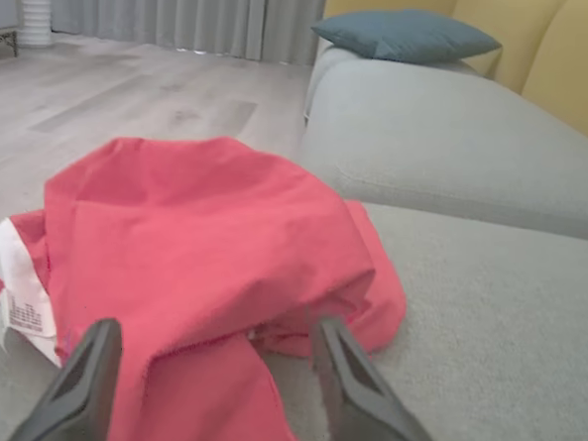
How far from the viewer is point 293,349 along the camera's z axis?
26.5 centimetres

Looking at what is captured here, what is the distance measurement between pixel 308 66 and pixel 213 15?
0.780m

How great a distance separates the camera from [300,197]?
0.265 metres

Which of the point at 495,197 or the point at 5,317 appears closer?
the point at 5,317

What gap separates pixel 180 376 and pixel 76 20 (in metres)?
4.199

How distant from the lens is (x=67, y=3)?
3.663 metres

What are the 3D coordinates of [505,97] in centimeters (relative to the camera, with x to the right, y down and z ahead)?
(51.8, -29.9, 135.0)

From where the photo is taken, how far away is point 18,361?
0.241 m

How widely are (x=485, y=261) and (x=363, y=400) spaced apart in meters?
0.366

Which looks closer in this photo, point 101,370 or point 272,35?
point 101,370

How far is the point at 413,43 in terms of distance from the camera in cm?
170.8

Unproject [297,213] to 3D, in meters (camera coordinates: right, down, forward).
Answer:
(0.001, -0.003, 0.246)

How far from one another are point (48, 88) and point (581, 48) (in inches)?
79.75

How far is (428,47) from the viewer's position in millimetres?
1728

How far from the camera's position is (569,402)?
0.278 meters

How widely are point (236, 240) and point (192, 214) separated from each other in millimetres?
57

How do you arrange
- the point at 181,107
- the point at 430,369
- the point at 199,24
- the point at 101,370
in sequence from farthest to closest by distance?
the point at 199,24
the point at 181,107
the point at 430,369
the point at 101,370

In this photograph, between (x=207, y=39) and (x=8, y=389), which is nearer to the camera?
(x=8, y=389)

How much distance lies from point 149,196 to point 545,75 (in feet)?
4.915

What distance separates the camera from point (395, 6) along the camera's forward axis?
276.2 centimetres

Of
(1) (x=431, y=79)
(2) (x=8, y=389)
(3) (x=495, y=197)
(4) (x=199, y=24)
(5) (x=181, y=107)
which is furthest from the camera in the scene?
(4) (x=199, y=24)

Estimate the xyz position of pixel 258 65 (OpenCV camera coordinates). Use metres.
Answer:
(-0.261, -1.063, 3.537)

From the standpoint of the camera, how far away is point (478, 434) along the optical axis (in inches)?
9.75
